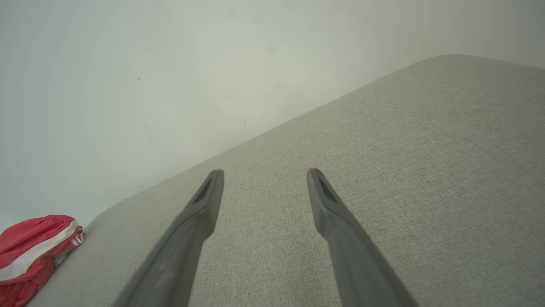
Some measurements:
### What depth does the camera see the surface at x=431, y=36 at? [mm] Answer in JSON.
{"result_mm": 513}

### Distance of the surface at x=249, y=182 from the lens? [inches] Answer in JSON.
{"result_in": 13.0}

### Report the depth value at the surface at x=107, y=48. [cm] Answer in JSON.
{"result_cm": 53.3}

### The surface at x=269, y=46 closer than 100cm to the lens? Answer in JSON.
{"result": true}

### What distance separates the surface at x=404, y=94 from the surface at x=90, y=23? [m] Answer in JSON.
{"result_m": 0.751}

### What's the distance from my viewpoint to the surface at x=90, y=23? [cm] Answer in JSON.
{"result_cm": 50.3}

